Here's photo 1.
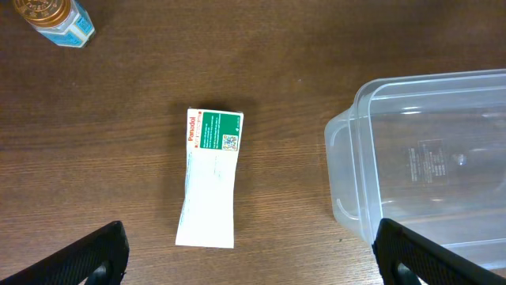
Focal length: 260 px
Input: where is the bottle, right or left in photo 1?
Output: left
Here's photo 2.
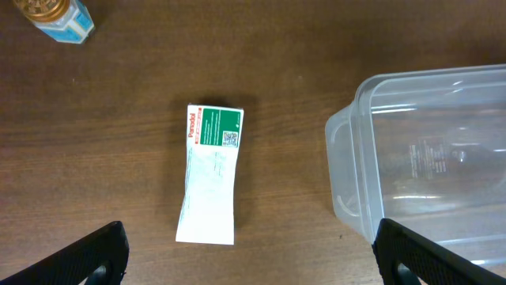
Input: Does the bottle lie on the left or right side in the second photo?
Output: left
